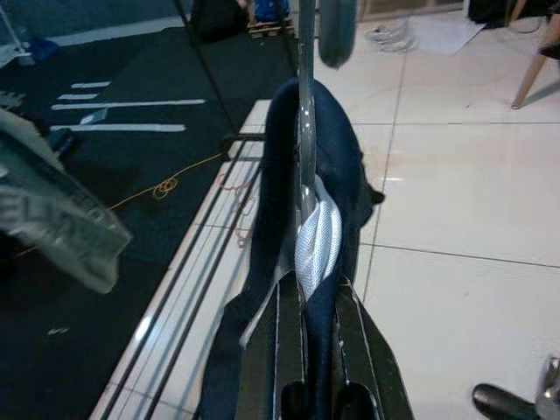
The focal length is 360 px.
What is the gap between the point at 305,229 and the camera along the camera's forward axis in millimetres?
98

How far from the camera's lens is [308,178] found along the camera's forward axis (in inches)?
4.55

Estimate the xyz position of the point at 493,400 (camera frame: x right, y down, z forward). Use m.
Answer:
(0.432, 0.391, 0.725)

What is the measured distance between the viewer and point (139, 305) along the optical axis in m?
1.03

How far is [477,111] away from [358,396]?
144.8 centimetres

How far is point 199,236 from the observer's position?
3.772 feet

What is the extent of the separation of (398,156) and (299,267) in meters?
1.22

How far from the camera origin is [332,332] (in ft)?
0.26

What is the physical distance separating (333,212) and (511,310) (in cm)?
93.2

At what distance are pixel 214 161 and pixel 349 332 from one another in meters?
1.32

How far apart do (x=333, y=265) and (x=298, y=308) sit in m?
0.02

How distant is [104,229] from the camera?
459mm

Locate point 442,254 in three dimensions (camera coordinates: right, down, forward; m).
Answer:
(0.437, 0.121, 0.970)

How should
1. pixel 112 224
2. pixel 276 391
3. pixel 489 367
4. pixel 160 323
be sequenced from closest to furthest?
pixel 276 391 → pixel 112 224 → pixel 489 367 → pixel 160 323

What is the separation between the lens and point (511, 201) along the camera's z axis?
101.6 cm

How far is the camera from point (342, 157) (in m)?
0.13

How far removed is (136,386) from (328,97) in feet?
3.17

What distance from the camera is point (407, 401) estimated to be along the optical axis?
0.07m

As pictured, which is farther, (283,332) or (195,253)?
(195,253)

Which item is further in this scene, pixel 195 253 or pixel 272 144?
pixel 195 253

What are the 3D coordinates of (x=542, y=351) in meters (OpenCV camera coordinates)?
(0.565, 0.307, 0.766)

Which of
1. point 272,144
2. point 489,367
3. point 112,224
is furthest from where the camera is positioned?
point 489,367

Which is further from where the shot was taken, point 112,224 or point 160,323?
point 160,323
